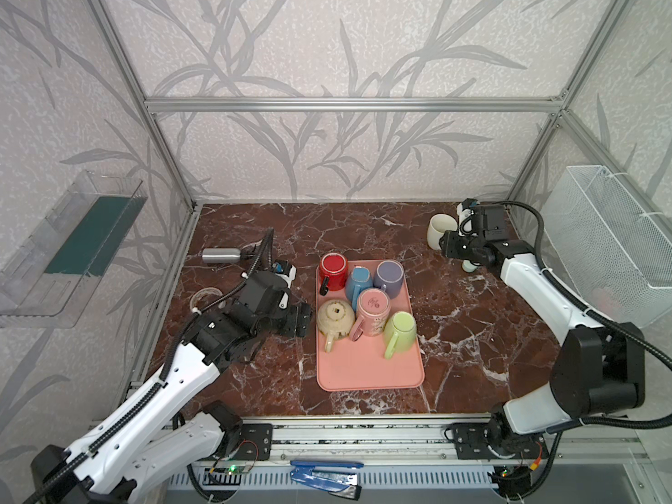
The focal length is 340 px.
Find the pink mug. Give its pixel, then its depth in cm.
(373, 302), 85.4 cm
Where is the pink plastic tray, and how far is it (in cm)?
(401, 302), 98.2 cm
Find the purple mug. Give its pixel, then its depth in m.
(389, 273), 0.946 m
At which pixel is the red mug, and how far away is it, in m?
(333, 265), 0.961 m
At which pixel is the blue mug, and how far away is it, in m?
(359, 277), 0.910 m
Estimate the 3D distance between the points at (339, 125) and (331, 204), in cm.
30.8
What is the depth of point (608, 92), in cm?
83.9
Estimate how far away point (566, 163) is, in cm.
99.7
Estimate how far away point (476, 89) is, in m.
0.96
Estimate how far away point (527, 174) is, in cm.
115.2
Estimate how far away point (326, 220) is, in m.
1.19
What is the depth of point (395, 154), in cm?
113.9
